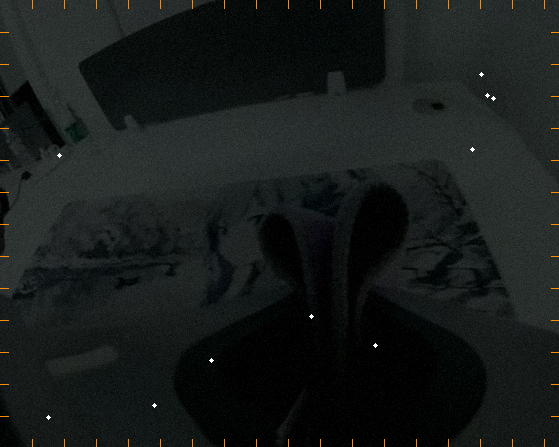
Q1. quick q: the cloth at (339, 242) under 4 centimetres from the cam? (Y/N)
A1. N

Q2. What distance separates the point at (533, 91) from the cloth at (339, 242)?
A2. 52.9 centimetres

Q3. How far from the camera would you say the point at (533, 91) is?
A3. 23.6 centimetres

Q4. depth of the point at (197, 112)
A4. 58.8 centimetres

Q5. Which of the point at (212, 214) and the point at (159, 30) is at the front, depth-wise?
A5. The point at (212, 214)

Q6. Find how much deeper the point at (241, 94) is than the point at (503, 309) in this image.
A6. 36.0 centimetres

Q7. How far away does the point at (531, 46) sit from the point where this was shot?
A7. 19.2 centimetres

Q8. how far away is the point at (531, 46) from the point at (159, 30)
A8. 77.6 centimetres

